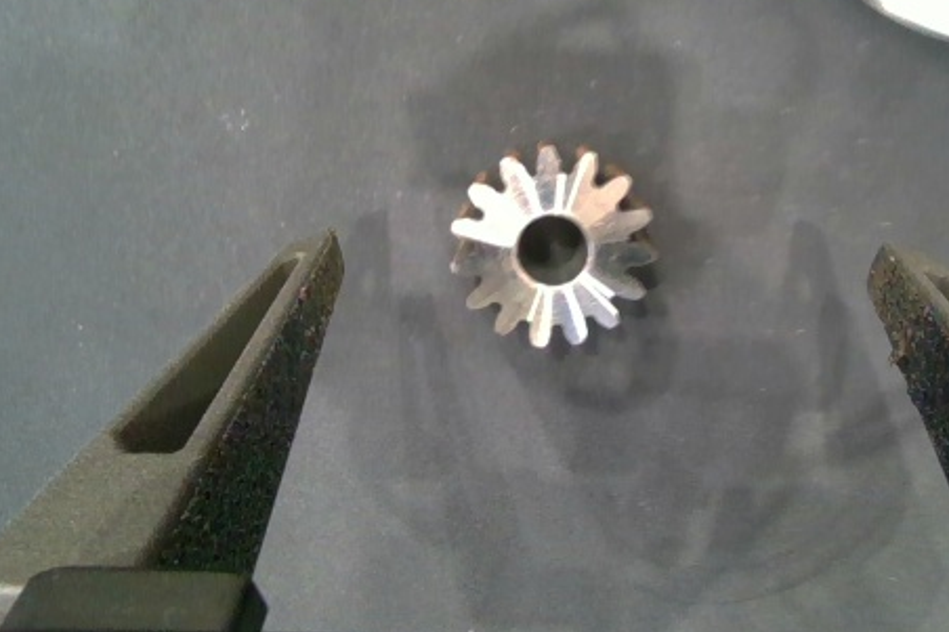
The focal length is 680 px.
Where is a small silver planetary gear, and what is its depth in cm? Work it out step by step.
Position in the image: (553, 244)
Edge pixels: (542, 145), (561, 331)
Size in the image = √((561 − 542)² + (331 − 145)²) = 187 px
Actual size ≈ 4.0 cm
Distance from the camera = focal length × actual size / size in the image = 680 × 4.0 / 187 = 14.5 cm
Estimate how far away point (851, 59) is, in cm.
15.9
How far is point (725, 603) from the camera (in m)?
0.198
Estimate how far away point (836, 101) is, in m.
0.161
